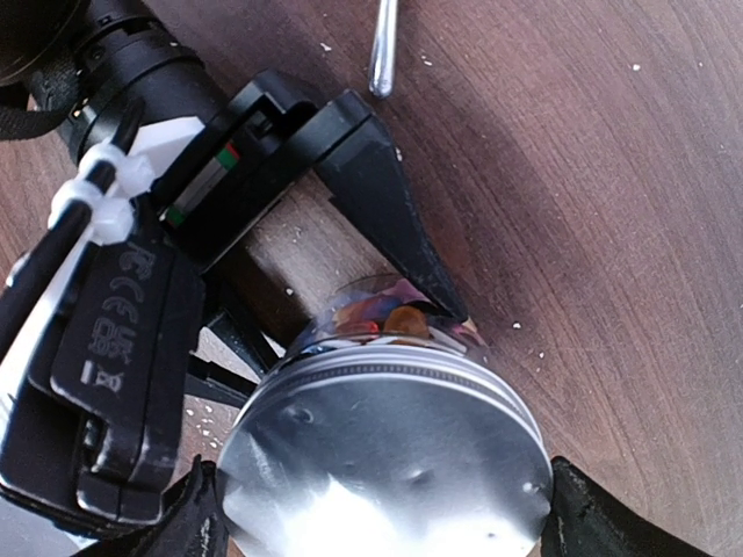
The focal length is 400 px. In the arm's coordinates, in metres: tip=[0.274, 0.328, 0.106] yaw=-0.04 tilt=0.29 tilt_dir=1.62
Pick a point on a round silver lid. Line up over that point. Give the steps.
Round silver lid: at (392, 451)
Where the gripper would land: (383, 487)
Error right in the picture ≈ 0.002 m
Error up in the picture ≈ 0.017 m
Picture right, in the arm's axes = (cos(yaw), sin(yaw)) = (cos(-0.04), sin(-0.04)) = (0.999, -0.040)
Picture up, in the arm's axes = (-sin(yaw), cos(yaw)) = (0.040, 0.999)
Move = error right · picture right + error up · picture up = 0.002 · (0.999, -0.040) + 0.017 · (0.040, 0.999) = (0.003, 0.017) m
Goal = tip + move = (0.274, 0.328) + (0.003, 0.017) = (0.277, 0.345) m
Distance to move = √(0.003² + 0.017²) = 0.017 m
Already lined up (within 0.02 m)? 0.017 < 0.02, so yes
